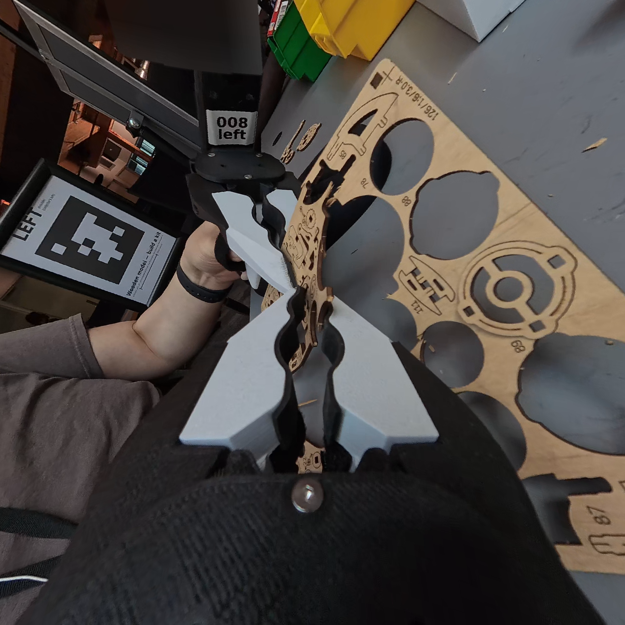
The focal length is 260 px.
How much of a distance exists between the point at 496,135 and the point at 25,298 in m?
6.779

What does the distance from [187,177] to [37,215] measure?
23.73 inches

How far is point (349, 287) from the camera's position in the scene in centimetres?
18.6

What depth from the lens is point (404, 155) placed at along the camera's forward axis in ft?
0.645

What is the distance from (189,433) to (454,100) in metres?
0.243

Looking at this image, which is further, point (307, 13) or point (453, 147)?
point (307, 13)

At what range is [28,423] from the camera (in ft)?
0.838

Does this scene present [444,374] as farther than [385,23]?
No

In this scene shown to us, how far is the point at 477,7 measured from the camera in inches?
6.53

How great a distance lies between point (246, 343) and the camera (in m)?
0.094

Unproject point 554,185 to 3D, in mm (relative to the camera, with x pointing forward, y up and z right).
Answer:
(110, 53, 101)

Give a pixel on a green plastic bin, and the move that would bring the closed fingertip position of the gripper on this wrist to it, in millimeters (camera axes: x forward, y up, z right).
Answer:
[297, 50], offset (344, 483, -26)

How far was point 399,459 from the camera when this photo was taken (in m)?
0.060

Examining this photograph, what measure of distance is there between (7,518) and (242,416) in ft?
0.966

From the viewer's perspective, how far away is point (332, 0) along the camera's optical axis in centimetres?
27.1

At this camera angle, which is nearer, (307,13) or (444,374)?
(444,374)

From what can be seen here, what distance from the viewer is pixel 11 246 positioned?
1.715 ft

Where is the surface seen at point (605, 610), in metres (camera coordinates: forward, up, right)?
(0.064, -0.073, 0.072)
